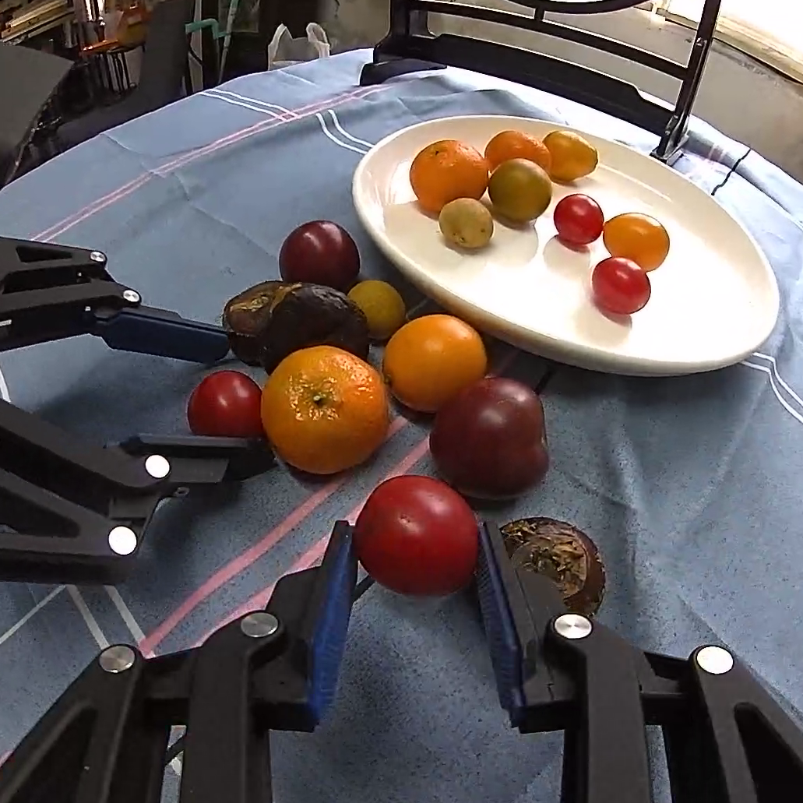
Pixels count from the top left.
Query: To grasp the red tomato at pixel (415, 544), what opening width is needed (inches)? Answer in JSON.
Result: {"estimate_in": 1.2}
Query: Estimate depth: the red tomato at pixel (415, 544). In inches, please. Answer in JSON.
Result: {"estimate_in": 4.3}
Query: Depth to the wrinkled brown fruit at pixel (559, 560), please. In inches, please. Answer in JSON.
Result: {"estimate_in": 5.3}
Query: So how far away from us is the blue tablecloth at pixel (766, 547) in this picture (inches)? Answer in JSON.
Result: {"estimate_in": 6.2}
